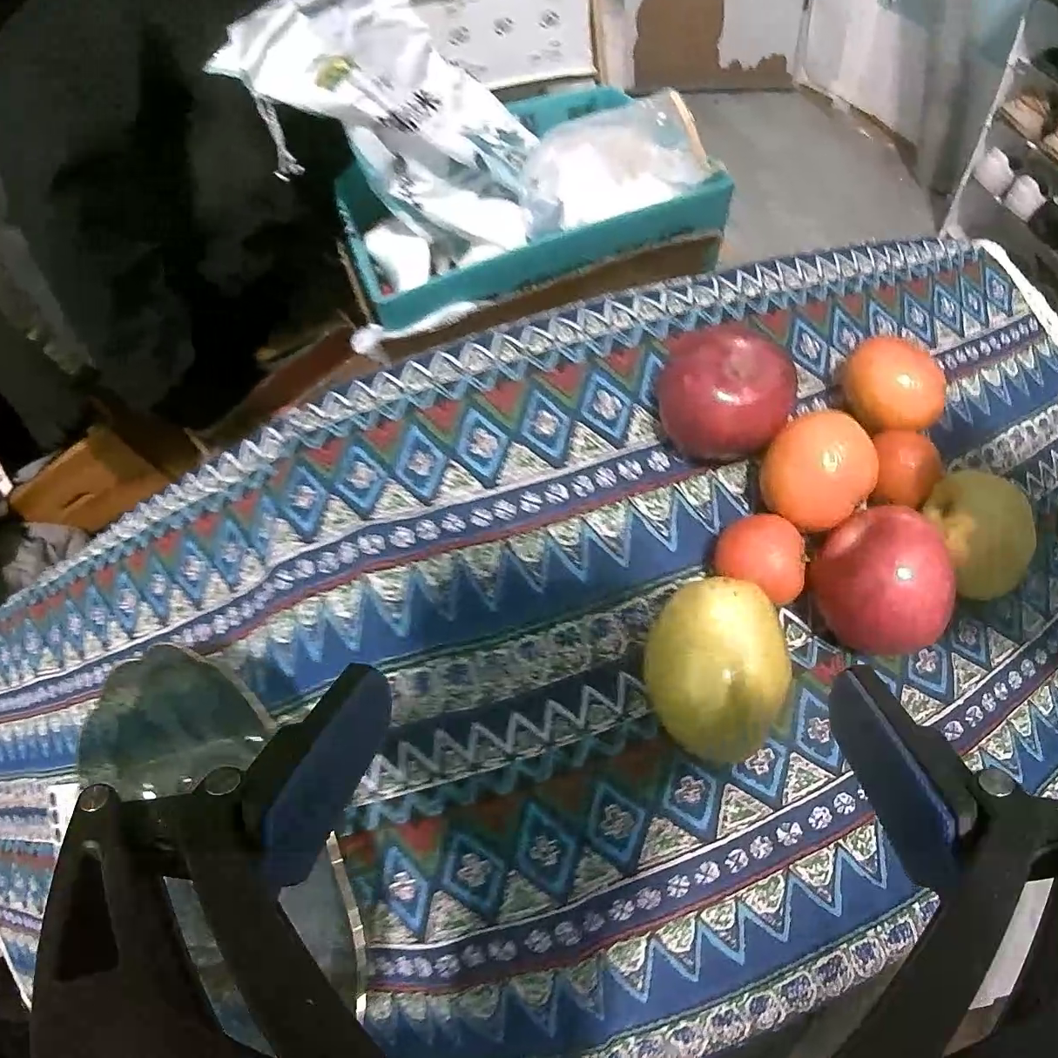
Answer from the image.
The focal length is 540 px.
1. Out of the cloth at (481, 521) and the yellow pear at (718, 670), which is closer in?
It's the yellow pear.
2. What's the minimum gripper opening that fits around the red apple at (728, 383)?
My estimate is 70 millimeters.
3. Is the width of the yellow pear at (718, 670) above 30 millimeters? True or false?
true
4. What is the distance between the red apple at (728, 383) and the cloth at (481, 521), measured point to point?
Approximately 140 millimeters.
